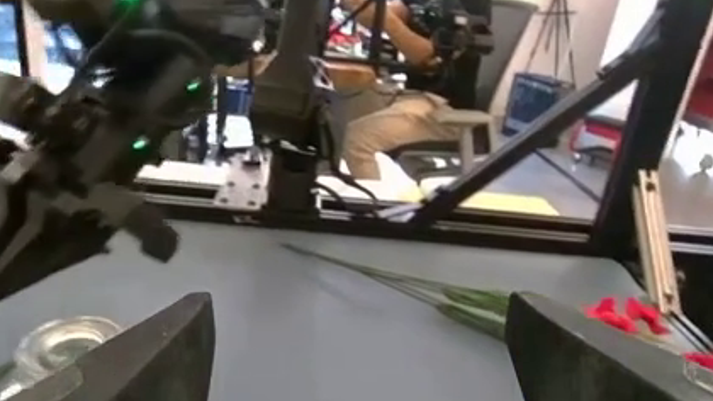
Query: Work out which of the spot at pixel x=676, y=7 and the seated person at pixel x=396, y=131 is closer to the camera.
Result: Of the spot at pixel x=676, y=7 and the seated person at pixel x=396, y=131, the one in front from the camera's view is the spot at pixel x=676, y=7.
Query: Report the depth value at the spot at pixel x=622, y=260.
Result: The spot at pixel x=622, y=260 appears at a camera distance of 63 centimetres.
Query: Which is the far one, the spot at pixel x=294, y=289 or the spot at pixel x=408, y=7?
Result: Between the spot at pixel x=294, y=289 and the spot at pixel x=408, y=7, the more distant from the lens is the spot at pixel x=408, y=7.
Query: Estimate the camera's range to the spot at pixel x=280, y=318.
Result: The spot at pixel x=280, y=318 sits 43 centimetres from the camera.
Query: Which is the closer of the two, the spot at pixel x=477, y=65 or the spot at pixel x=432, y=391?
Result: Of the spot at pixel x=477, y=65 and the spot at pixel x=432, y=391, the lower depth value goes to the spot at pixel x=432, y=391.
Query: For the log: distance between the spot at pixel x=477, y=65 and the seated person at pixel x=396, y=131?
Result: The direct distance between the spot at pixel x=477, y=65 and the seated person at pixel x=396, y=131 works out to 37 centimetres.
